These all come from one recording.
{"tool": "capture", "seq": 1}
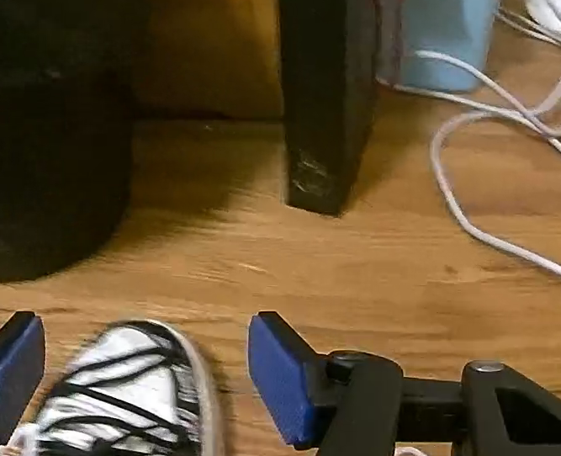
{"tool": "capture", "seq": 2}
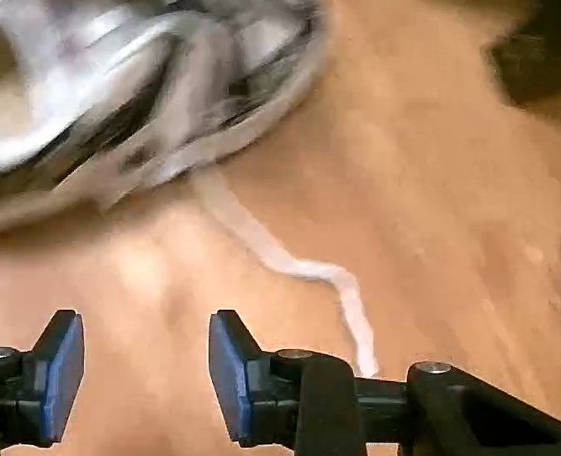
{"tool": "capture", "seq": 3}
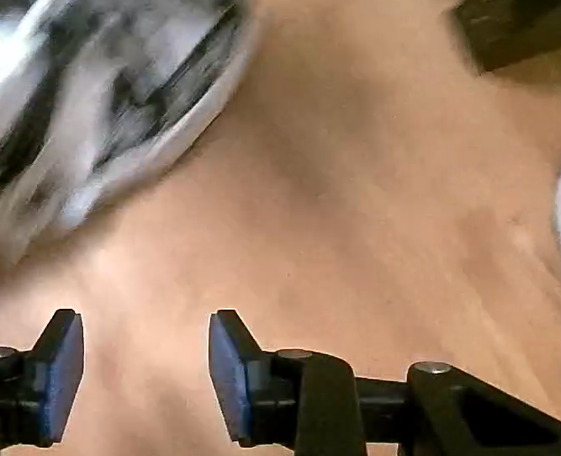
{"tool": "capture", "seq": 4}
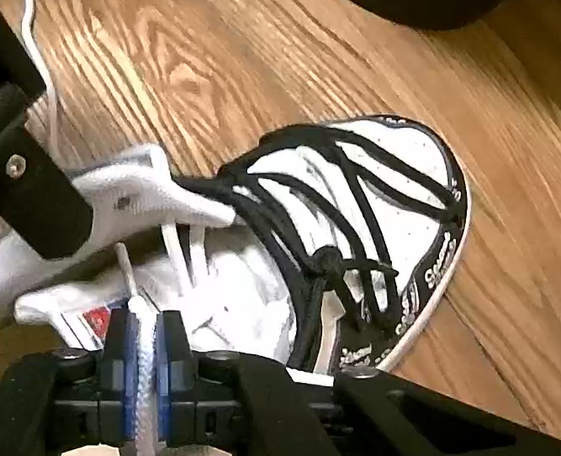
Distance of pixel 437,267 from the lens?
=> 26.0 cm
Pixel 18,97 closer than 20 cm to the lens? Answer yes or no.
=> yes
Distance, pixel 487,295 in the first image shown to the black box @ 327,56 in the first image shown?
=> 21.9 cm
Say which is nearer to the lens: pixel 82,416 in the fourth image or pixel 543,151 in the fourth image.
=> pixel 82,416 in the fourth image
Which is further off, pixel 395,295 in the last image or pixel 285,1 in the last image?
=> pixel 285,1 in the last image
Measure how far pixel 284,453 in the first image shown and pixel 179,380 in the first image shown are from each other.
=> 8.5 cm
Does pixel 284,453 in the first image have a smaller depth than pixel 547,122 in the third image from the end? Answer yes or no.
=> yes
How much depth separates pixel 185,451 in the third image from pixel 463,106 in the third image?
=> 13.7 cm
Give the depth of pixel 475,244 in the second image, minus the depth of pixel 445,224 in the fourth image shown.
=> 16.8 cm
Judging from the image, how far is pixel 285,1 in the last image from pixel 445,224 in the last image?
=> 17.4 cm
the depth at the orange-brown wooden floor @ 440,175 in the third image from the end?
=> 43.0 cm
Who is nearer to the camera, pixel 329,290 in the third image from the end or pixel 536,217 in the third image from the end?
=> pixel 329,290 in the third image from the end
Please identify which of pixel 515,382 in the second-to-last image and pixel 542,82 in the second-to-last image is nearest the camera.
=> pixel 515,382 in the second-to-last image
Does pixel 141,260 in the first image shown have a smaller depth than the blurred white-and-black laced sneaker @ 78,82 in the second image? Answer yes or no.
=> no
